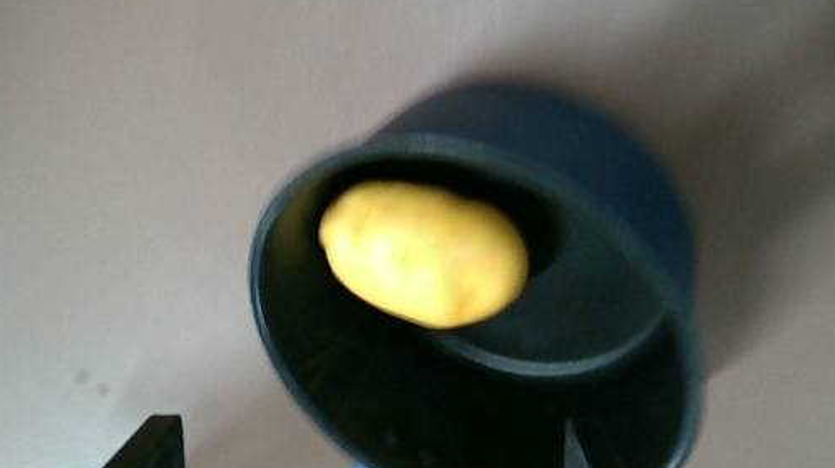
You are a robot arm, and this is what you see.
Prompt: how should the end effector move to reach the pot located at (636, 211), relative to itself
[m] Round it.
Response: right: 0.08; up: 0.05; forward: 0.04

Prompt: How big is the gap between the gripper tips and the potato located at (422, 254) in m? Round it. Just the number.
Response: 0.08

